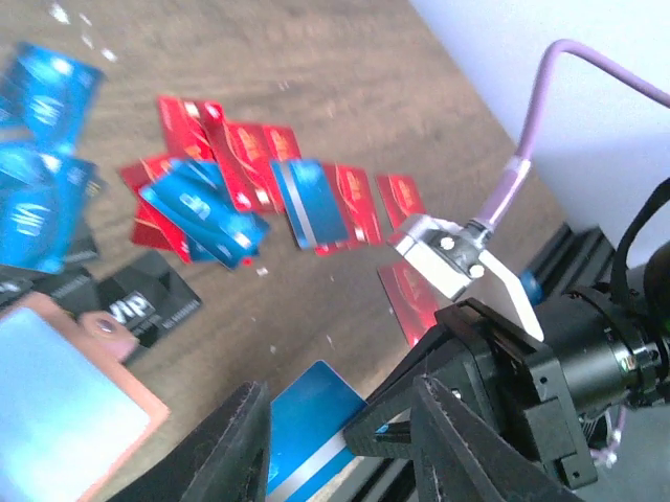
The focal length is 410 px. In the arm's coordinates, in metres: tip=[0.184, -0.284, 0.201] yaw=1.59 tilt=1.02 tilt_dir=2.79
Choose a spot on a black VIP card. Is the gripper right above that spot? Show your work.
Black VIP card: pixel (148, 297)
Where the gripper would land: (180, 445)
Error right in the picture ≈ -0.034 m
Error up in the picture ≈ 0.088 m
Picture right, in the arm's axes = (cos(yaw), sin(yaw)) = (cos(1.59), sin(1.59)) = (-0.019, 1.000)
Picture up, in the arm's axes = (-sin(yaw), cos(yaw)) = (-1.000, -0.019)
Move = error right × picture right + error up × picture up = -0.034 × (-0.019, 1.000) + 0.088 × (-1.000, -0.019) = (-0.087, -0.036) m
Goal = tip + move = (0.184, -0.284) + (-0.087, -0.036) = (0.097, -0.320) m
Length of the move = √((-0.087)² + (-0.036)²) = 0.094 m
Lined up (within 0.02 m)? 0.094 ≥ 0.02, so no
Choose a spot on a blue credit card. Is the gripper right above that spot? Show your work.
Blue credit card: pixel (315, 217)
Where the gripper would land: (180, 445)
Error right in the picture ≈ 0.085 m
Error up in the picture ≈ 0.185 m
Picture right, in the arm's axes = (cos(yaw), sin(yaw)) = (cos(1.59), sin(1.59)) = (-0.019, 1.000)
Picture up, in the arm's axes = (-sin(yaw), cos(yaw)) = (-1.000, -0.019)
Move = error right × picture right + error up × picture up = 0.085 × (-0.019, 1.000) + 0.185 × (-1.000, -0.019) = (-0.187, 0.081) m
Goal = tip + move = (0.184, -0.284) + (-0.187, 0.081) = (-0.003, -0.203) m
Length of the move = √((-0.187)² + 0.081²) = 0.204 m
Lined up (within 0.02 m)? 0.204 ≥ 0.02, so no
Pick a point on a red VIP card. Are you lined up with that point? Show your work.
Red VIP card: pixel (408, 290)
Where the gripper would land: (180, 445)
Error right in the picture ≈ 0.185 m
Error up in the picture ≈ 0.136 m
Picture right, in the arm's axes = (cos(yaw), sin(yaw)) = (cos(1.59), sin(1.59)) = (-0.019, 1.000)
Picture up, in the arm's axes = (-sin(yaw), cos(yaw)) = (-1.000, -0.019)
Move = error right × picture right + error up × picture up = 0.185 × (-0.019, 1.000) + 0.136 × (-1.000, -0.019) = (-0.140, 0.182) m
Goal = tip + move = (0.184, -0.284) + (-0.140, 0.182) = (0.044, -0.102) m
Length of the move = √((-0.140)² + 0.182²) = 0.230 m
Lined up (within 0.02 m)? 0.230 ≥ 0.02, so no
